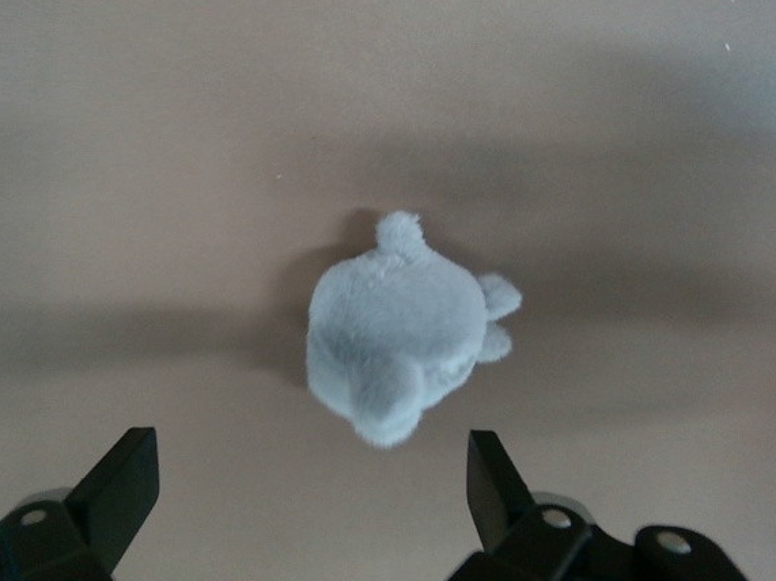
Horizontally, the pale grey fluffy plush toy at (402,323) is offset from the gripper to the right.
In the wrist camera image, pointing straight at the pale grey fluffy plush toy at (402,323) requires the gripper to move up.
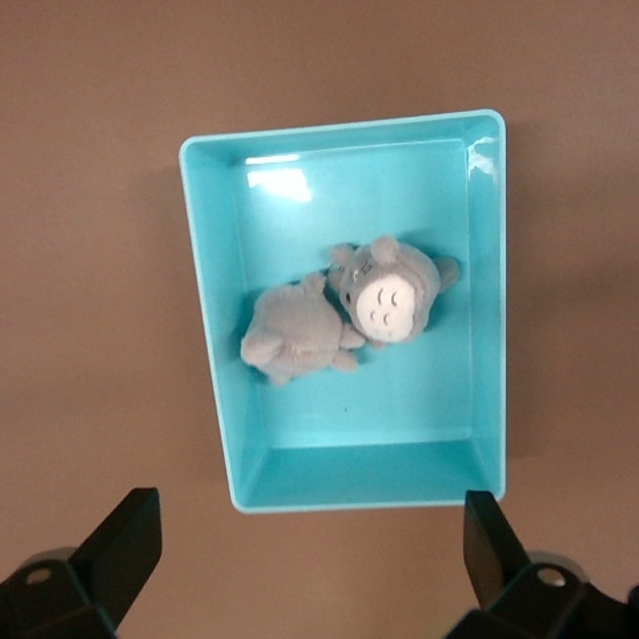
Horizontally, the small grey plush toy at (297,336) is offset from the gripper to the left.
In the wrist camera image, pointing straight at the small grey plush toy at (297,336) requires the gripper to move up.
